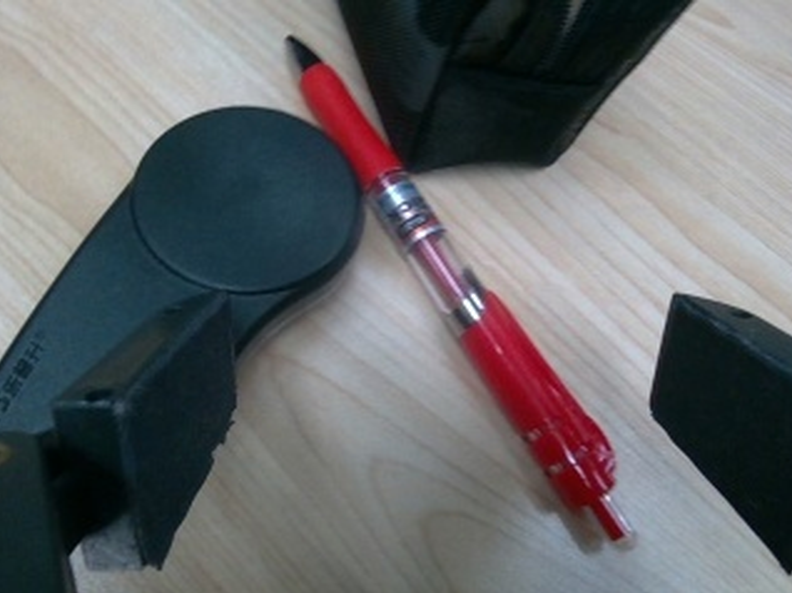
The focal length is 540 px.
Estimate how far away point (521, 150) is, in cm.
14.3
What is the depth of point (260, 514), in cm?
10.3
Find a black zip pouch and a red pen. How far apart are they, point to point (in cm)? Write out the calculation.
Black zip pouch: pixel (511, 75), depth ≈ 11.8 cm
Red pen: pixel (449, 287), depth ≈ 12.4 cm
Difference across the image ≈ 4.8 cm
Depth difference = 12.4 - 11.8 = 0.6 cm
Total distance = √(difference across the image² + depth difference²) = √(4.8² + 0.6²) = 4.8 cm
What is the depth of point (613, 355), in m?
0.134
